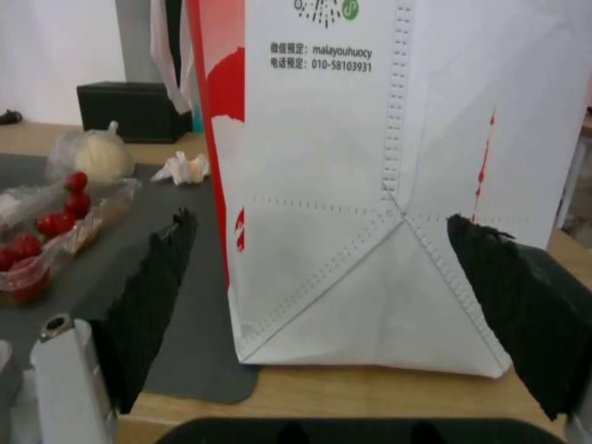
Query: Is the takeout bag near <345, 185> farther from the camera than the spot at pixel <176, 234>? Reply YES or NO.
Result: YES
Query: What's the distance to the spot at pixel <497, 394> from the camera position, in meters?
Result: 0.219 m
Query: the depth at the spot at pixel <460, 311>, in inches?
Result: 7.7 in
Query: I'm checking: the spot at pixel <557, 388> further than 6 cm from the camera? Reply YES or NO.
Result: YES
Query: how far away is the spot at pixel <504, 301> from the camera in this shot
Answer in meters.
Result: 0.096 m
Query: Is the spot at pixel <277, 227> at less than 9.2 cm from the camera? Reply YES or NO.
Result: NO
